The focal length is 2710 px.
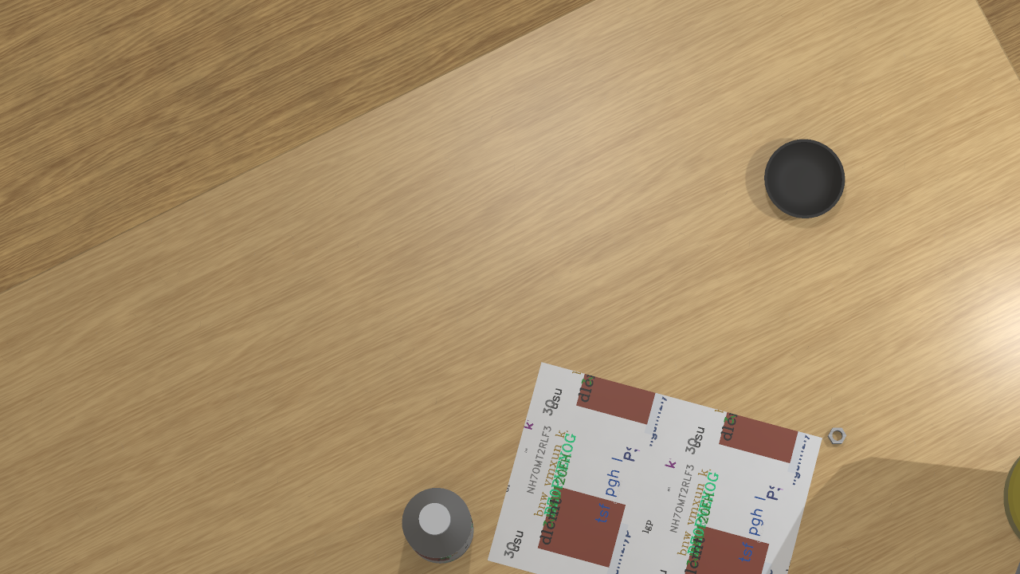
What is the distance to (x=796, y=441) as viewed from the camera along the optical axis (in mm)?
2771

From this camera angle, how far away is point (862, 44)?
2833 mm

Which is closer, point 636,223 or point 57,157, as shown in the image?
point 636,223

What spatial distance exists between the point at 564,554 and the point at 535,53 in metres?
0.523

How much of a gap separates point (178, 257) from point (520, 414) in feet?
1.275

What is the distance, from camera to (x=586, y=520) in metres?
2.760

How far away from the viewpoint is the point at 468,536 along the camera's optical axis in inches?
104.49

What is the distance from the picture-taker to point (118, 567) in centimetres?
275.7

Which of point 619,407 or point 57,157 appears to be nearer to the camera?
point 619,407

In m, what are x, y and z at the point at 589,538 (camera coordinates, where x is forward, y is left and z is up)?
(2.757, -0.081, -0.255)

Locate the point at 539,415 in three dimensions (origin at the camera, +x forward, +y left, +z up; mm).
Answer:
(2777, -31, -132)

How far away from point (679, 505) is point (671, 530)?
0.087 ft

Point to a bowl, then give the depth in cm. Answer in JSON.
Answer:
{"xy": [804, 178], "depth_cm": 280.8}

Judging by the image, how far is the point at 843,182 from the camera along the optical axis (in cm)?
278.7

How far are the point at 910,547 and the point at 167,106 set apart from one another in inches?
51.61

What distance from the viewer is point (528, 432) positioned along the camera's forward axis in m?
2.774

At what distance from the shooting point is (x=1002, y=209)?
2.806 m
